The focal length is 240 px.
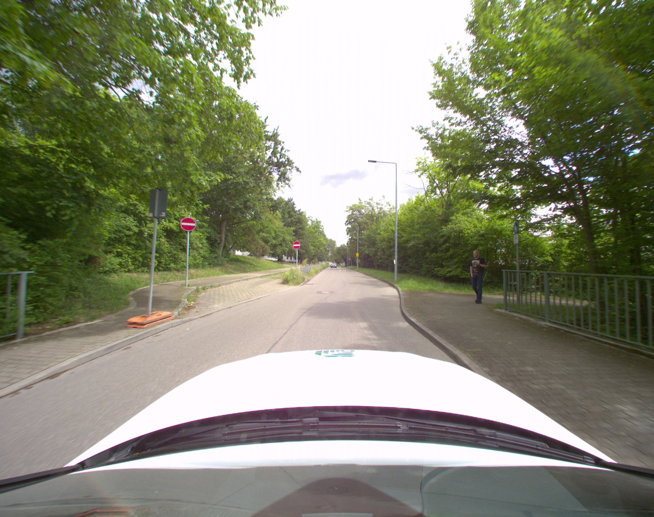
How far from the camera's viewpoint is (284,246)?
5427 centimetres

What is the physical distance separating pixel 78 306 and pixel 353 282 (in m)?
13.6

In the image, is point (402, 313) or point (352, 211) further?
point (352, 211)

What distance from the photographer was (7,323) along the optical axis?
4052 mm

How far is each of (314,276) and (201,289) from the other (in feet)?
44.2

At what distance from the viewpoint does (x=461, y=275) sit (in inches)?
521

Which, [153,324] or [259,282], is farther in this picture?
[259,282]

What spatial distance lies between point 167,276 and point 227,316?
888 cm

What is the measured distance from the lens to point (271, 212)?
27307 mm

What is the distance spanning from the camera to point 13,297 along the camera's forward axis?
4.29 meters

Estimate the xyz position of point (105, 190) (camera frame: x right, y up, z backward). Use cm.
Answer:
(-547, 158, -593)

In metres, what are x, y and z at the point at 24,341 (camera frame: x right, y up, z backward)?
(-5.01, -1.36, -3.99)

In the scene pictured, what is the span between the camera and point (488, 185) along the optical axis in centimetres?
698

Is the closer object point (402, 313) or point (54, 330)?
point (54, 330)

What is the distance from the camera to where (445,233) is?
14017 mm

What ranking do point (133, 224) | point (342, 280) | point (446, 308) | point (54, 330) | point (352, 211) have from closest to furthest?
point (54, 330), point (446, 308), point (133, 224), point (342, 280), point (352, 211)

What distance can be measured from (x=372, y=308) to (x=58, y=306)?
25.0 feet

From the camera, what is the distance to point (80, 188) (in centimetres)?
597

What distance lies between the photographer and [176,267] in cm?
1500

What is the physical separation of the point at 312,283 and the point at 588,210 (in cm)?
1320

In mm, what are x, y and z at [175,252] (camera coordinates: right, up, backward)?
(-9051, 289, -14204)

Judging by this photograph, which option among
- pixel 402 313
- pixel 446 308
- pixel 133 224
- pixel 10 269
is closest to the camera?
pixel 10 269

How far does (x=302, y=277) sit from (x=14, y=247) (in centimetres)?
1219
